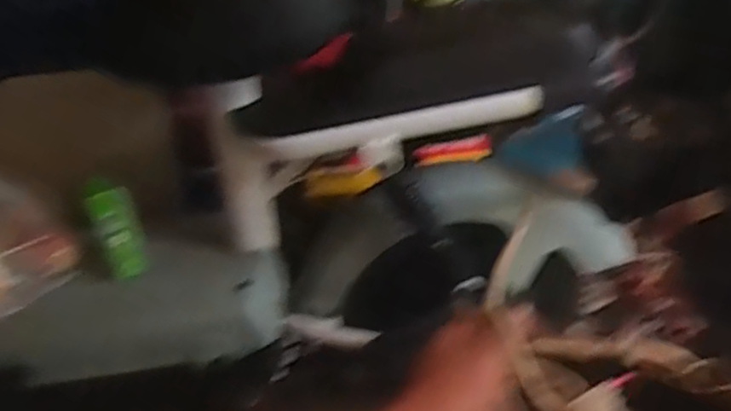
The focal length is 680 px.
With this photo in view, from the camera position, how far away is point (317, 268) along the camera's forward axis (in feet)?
3.157

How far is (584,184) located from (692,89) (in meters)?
0.307

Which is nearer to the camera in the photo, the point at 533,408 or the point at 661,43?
the point at 533,408

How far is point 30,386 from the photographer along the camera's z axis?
0.889m

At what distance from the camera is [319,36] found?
77.2 cm

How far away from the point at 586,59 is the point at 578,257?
0.972 ft

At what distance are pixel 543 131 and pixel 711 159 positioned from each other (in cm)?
36.3

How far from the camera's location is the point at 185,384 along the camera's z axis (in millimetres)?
930

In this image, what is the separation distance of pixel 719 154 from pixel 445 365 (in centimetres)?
107.4

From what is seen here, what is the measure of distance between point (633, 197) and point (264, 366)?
81.7cm

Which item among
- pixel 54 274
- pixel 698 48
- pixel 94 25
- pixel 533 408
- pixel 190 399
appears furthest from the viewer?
pixel 698 48

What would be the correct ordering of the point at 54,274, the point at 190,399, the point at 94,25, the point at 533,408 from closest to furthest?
the point at 533,408
the point at 54,274
the point at 190,399
the point at 94,25

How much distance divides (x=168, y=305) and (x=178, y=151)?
0.846 ft

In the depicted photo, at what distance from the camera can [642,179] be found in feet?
4.388

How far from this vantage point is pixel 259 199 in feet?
2.875

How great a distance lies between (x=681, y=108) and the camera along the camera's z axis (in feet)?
4.222

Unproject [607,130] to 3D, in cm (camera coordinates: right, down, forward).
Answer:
(45.7, -14.0, 127.8)

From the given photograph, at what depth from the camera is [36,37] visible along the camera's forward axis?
1012 mm

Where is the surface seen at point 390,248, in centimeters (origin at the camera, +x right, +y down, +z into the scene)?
(3.3, 5.6, 88.8)

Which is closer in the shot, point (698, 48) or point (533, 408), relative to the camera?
point (533, 408)

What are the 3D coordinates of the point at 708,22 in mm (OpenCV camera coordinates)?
(612, -326, 1210)

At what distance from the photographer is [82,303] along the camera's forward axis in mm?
876
